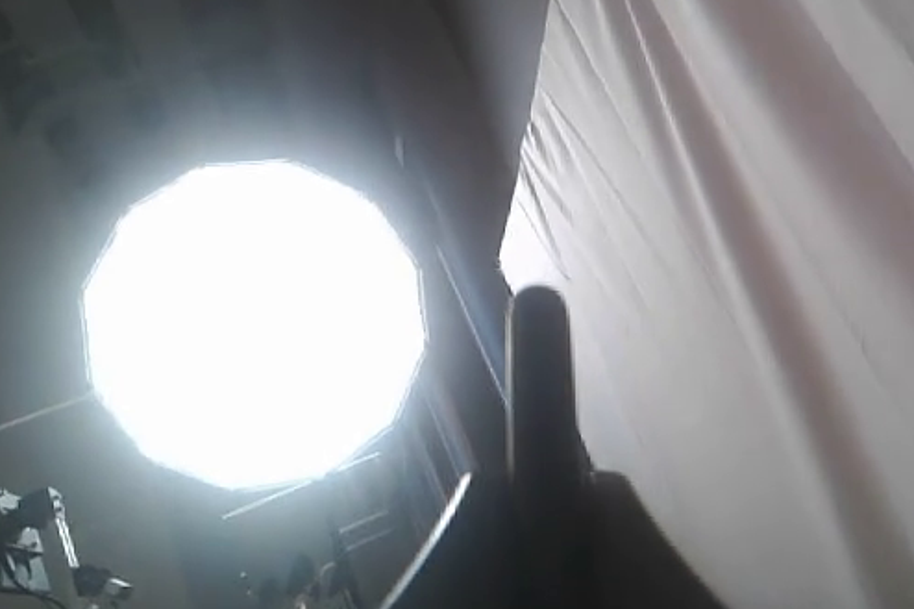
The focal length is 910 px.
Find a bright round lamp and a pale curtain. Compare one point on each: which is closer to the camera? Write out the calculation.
Bright round lamp: at (254, 323), depth: about 253.4 cm
Pale curtain: at (827, 265), depth: about 83.3 cm
Compare the depths: 83.3 < 253.4
Closer to the camera: pale curtain
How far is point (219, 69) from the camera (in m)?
3.419
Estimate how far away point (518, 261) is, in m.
2.183
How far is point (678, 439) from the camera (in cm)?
148.6
